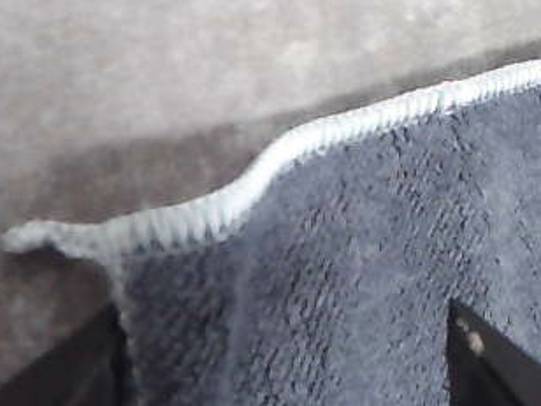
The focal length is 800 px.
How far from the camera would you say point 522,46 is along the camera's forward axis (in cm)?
19.4

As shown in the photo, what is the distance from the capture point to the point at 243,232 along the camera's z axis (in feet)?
0.447

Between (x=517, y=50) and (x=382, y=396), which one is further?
(x=517, y=50)

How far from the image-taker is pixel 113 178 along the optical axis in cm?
13.0

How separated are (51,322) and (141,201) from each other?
0.078ft

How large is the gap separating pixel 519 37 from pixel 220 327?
111mm

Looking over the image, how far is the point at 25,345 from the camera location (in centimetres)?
12.2

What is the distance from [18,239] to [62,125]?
0.062 feet

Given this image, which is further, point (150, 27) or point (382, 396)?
point (382, 396)

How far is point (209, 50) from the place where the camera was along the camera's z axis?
0.466 ft

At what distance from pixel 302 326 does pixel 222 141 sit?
0.037 meters

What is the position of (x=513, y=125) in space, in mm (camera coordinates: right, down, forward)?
(58, -19, 190)

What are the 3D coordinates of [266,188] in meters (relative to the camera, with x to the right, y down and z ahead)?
(-0.001, -0.003, 0.141)

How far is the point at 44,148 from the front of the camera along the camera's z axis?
124 millimetres

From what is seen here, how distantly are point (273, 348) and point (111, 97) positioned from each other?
0.052 m

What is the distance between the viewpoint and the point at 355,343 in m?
0.157

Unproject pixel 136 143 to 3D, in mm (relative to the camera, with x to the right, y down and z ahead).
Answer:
(-22, -10, 133)

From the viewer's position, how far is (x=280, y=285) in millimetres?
143

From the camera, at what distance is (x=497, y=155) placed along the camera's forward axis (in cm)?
18.6

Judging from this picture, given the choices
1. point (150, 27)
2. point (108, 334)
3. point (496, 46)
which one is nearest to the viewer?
point (108, 334)

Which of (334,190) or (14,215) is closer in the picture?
(14,215)

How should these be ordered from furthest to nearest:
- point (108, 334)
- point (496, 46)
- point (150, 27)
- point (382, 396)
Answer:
1. point (496, 46)
2. point (382, 396)
3. point (150, 27)
4. point (108, 334)

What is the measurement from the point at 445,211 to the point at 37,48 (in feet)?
0.307
